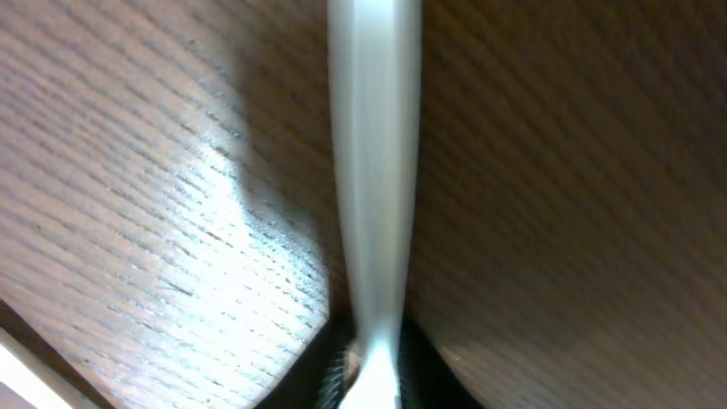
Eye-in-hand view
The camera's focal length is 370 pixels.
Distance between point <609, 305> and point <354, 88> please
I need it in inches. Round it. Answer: Around 3 inches
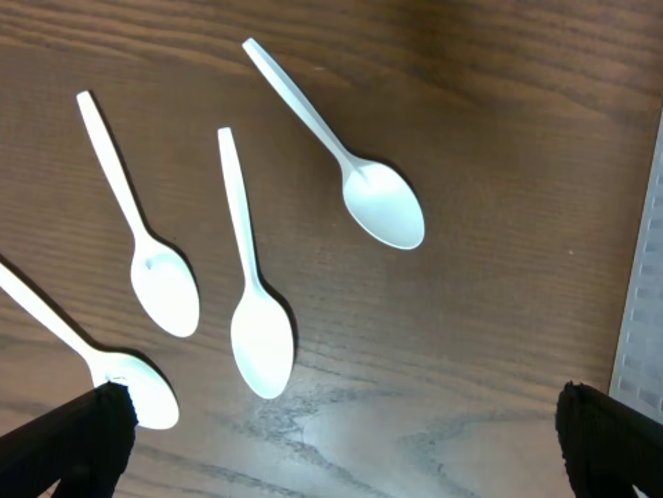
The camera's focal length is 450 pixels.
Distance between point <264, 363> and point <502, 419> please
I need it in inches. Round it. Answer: Around 6 inches
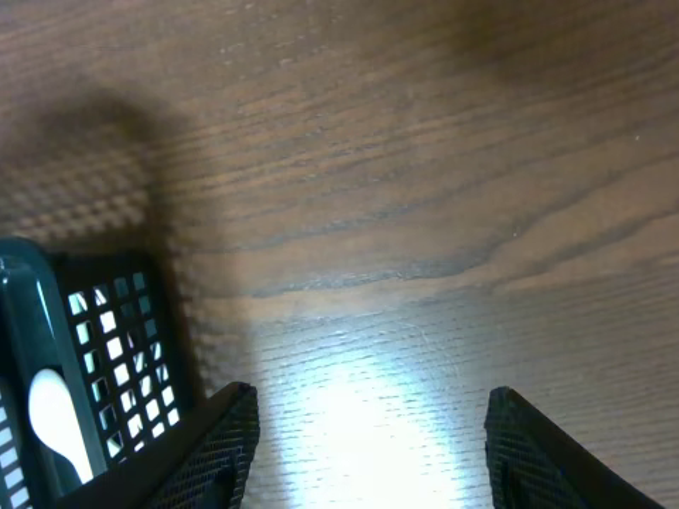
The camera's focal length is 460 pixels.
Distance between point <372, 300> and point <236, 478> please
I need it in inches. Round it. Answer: Around 6 inches
